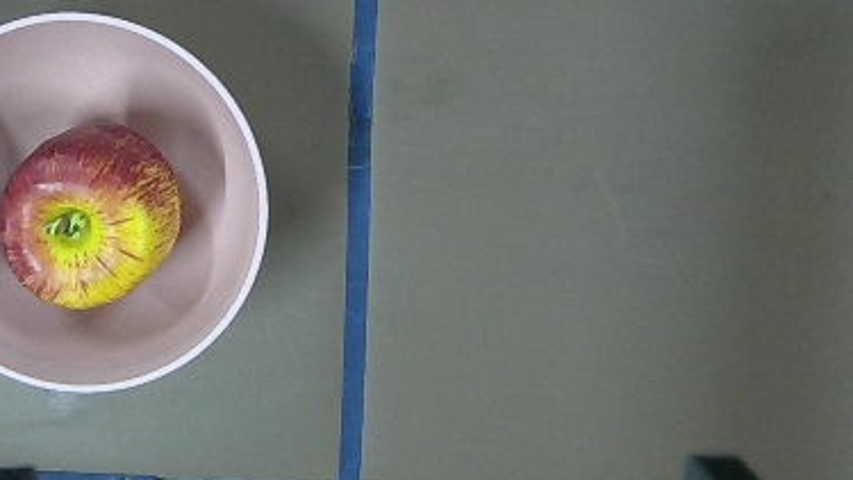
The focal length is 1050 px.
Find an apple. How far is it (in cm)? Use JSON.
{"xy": [92, 203], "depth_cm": 40.0}
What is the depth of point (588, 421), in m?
0.473
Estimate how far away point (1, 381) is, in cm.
49.4
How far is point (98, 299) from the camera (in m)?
0.410
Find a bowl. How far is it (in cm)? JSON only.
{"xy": [35, 78], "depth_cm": 46.0}
